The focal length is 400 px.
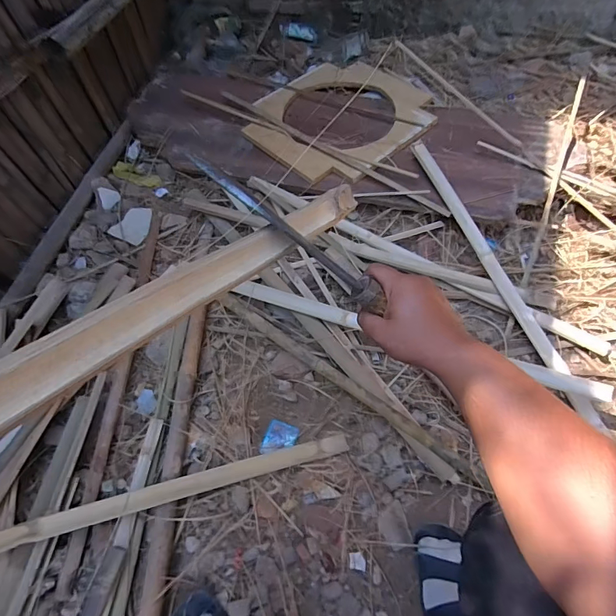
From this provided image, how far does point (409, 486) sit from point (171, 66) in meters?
1.462

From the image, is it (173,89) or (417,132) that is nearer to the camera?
(417,132)

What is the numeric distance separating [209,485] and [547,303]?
30.69 inches

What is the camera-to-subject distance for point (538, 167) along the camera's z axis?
1.014 meters

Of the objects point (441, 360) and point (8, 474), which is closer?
point (441, 360)

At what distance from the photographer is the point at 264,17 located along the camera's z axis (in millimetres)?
1519

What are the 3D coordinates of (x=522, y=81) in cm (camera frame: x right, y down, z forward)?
(67.2, -70.9, 125.4)

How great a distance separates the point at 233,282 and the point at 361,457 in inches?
21.37

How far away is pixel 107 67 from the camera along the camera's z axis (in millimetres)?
1153

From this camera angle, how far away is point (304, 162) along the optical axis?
41.63 inches

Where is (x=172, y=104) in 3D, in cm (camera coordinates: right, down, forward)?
(-41.9, -63.0, 123.9)

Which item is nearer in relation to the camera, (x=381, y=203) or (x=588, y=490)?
(x=588, y=490)

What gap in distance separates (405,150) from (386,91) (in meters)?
0.268

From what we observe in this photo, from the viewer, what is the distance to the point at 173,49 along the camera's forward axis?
4.615 ft

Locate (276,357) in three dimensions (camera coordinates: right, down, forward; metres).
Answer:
(-0.069, 0.108, 0.881)

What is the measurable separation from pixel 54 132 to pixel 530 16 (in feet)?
4.987

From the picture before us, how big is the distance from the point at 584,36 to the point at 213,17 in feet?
4.180

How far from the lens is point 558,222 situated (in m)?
1.032

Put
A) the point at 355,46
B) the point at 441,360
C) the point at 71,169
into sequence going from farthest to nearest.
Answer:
the point at 355,46 > the point at 71,169 > the point at 441,360

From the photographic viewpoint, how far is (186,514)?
708 mm

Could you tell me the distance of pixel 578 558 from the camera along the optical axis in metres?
0.260

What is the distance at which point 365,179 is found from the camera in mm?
1033

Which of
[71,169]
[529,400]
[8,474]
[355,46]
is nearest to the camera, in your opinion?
[529,400]
